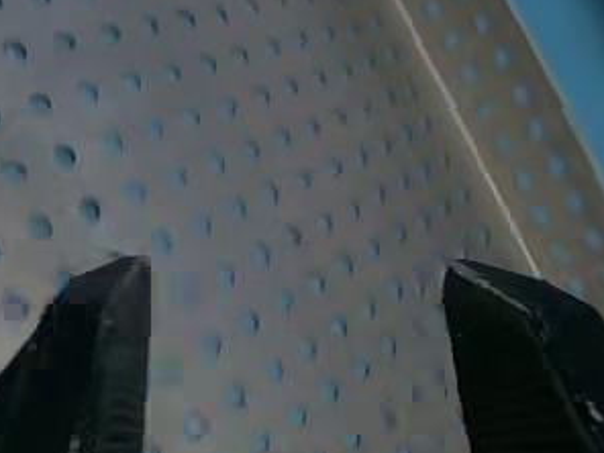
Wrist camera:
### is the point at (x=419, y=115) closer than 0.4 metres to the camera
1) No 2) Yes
2) Yes

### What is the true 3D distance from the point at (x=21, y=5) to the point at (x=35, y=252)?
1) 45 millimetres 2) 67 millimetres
2) 67 millimetres

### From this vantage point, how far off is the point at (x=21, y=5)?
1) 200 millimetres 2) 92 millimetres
1) 200 millimetres

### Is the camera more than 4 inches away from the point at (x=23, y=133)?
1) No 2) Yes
2) Yes

